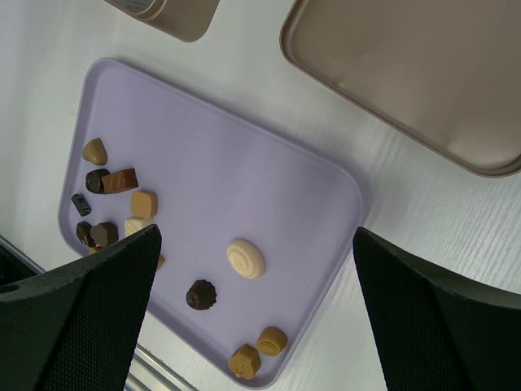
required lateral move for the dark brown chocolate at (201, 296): left
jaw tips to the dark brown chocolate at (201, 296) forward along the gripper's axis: 35 millimeters
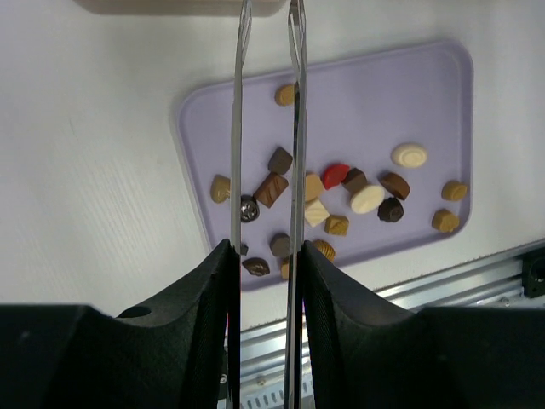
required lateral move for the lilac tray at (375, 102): right
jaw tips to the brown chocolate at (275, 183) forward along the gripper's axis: 152 millimeters
